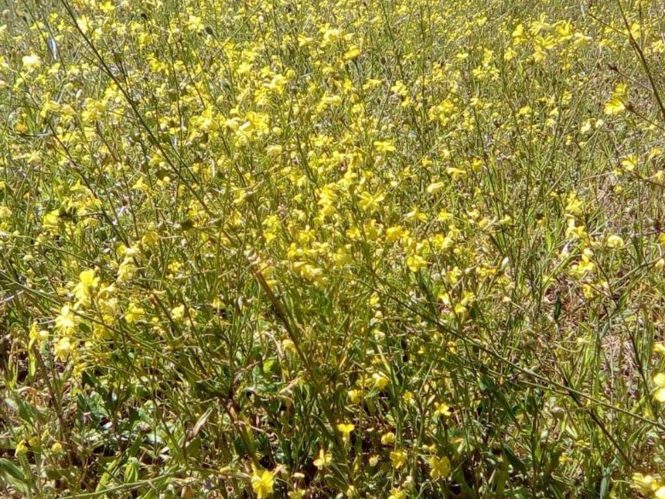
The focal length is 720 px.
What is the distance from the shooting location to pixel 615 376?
1.86 meters

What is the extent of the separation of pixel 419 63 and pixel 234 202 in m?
2.13

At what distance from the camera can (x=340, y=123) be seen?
268 cm

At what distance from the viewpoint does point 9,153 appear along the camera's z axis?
2136 millimetres

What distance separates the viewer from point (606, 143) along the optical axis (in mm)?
3043

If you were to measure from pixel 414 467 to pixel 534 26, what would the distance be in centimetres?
177

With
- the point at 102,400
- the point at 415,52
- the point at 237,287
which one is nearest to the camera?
the point at 237,287

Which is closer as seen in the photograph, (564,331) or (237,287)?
(237,287)

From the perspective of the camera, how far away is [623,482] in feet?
4.54

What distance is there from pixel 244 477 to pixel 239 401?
0.23 metres

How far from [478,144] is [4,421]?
1857 millimetres

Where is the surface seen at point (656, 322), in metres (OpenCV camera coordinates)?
(0.93, 0.21, 2.14)

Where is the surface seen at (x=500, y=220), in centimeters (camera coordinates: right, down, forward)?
(44, -8, 191)

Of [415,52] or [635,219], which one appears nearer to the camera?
[635,219]

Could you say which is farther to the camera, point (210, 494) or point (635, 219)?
point (635, 219)

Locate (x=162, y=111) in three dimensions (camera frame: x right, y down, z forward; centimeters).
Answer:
(-59, -48, 247)

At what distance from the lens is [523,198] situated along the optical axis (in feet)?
7.40

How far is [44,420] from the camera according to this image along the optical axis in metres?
1.72

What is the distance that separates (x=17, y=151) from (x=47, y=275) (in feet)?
2.86

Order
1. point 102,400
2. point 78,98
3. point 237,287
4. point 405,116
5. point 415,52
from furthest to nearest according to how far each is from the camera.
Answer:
point 415,52 → point 405,116 → point 78,98 → point 102,400 → point 237,287

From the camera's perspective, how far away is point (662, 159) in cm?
303

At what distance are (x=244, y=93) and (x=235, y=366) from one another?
816 millimetres

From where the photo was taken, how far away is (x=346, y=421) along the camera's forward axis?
1481 mm
